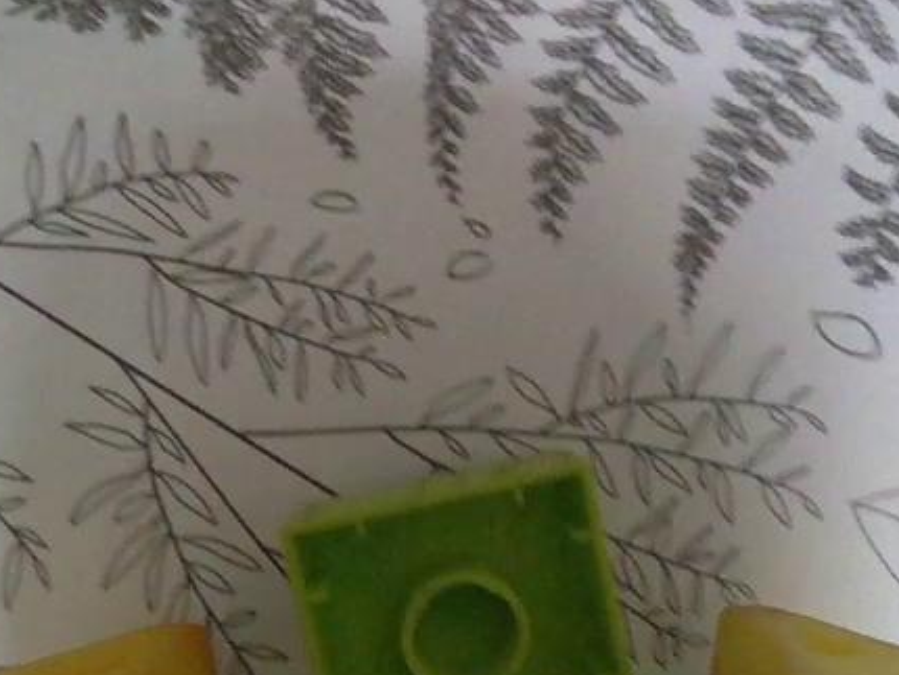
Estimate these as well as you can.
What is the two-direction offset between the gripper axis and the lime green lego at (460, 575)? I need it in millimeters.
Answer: Left: 0 millimeters, then up: 15 millimeters
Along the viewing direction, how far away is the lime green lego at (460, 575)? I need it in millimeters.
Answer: ~84 millimeters
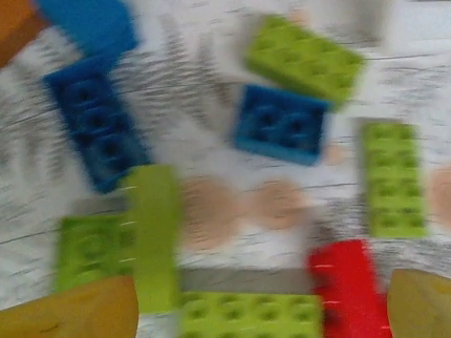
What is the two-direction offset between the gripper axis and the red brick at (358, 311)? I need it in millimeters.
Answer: Right: 43 millimeters, then down: 72 millimeters
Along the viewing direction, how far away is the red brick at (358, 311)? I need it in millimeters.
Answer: ~178 millimeters
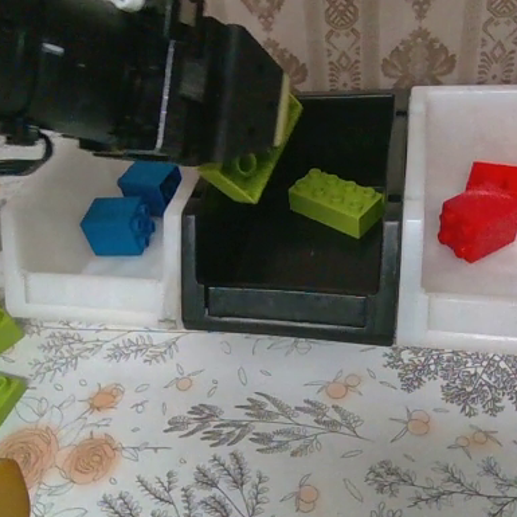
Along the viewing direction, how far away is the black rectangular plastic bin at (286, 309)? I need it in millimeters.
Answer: ~290 millimeters
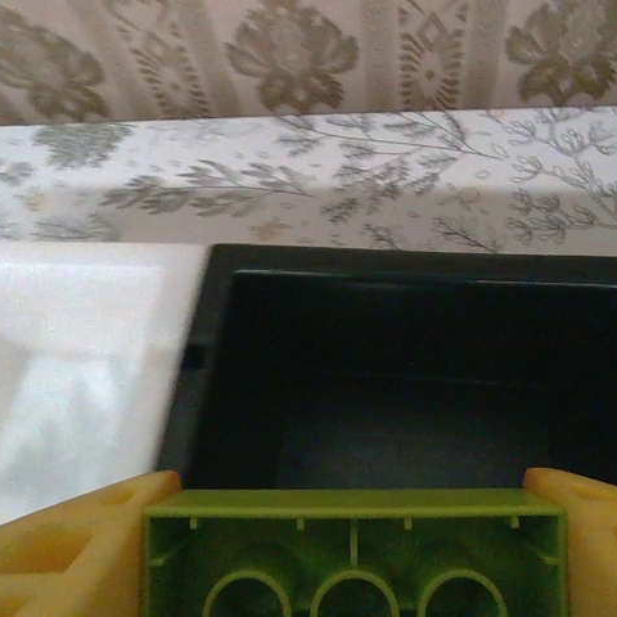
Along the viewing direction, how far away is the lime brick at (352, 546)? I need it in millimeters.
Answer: ~70 millimeters
